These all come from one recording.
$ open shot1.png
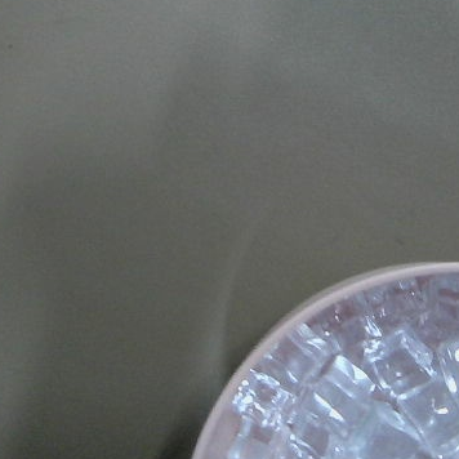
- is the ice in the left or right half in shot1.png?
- Right
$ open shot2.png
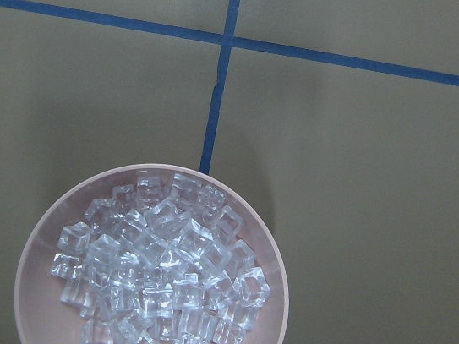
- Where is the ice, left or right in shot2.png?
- Left
